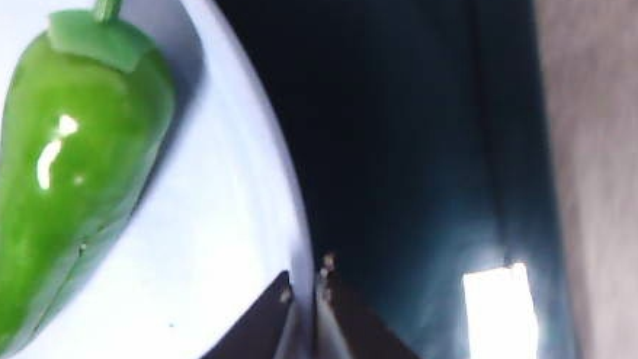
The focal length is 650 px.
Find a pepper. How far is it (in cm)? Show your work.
Location: (64, 194)
Edges: (0, 143), (130, 216)
Apparent size = sqrt((130 - 0)**2 + (216 - 143)**2) = 149 px
Actual size ~ 3.4 cm
Distance from the camera = focal length * actual size / apparent size = 650 * 3.4 / 149 = 14.8 cm
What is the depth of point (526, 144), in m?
0.15
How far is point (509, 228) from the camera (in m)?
0.16
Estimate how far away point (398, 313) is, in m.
0.17
